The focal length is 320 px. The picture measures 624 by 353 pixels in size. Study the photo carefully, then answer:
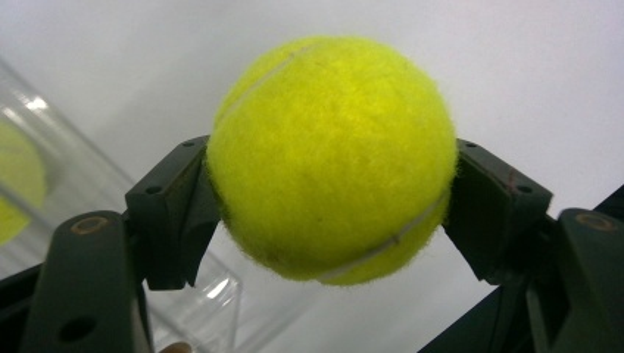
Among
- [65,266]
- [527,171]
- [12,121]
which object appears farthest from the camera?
[527,171]

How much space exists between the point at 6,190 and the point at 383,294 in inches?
8.25

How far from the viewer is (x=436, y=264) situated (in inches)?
8.50

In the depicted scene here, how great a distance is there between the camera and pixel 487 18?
18.7cm

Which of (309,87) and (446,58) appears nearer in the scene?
(309,87)

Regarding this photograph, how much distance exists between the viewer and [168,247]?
0.074 meters

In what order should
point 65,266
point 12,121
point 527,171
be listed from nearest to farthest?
1. point 65,266
2. point 12,121
3. point 527,171

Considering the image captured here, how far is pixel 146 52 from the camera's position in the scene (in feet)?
0.549

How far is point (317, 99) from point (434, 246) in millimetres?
180

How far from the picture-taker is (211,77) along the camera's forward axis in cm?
17.4

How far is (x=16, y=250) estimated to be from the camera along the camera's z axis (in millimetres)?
178

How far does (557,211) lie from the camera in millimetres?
219

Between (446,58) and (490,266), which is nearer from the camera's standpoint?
(490,266)

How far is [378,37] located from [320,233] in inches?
5.96

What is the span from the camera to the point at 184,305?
0.653ft

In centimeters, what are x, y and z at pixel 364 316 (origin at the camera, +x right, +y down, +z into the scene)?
(3.5, 9.6, 21.7)

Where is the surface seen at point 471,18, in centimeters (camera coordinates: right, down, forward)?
(9.3, -9.3, 18.6)

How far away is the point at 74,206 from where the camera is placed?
177mm

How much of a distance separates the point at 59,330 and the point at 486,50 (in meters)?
0.225

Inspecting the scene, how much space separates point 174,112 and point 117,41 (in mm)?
44

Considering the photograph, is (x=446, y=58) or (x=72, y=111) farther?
(x=446, y=58)

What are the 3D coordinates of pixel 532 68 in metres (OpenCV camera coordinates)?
(0.136, -0.067, 0.197)

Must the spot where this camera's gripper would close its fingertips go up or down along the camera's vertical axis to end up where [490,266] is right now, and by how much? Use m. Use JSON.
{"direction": "down", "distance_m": 0.026}

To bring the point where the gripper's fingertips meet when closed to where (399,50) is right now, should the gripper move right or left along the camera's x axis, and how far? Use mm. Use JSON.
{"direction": "right", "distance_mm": 46}

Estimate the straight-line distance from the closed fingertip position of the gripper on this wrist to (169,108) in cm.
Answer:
11.1

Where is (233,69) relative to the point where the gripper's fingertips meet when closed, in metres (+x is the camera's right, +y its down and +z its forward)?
(-0.048, -0.054, 0.067)
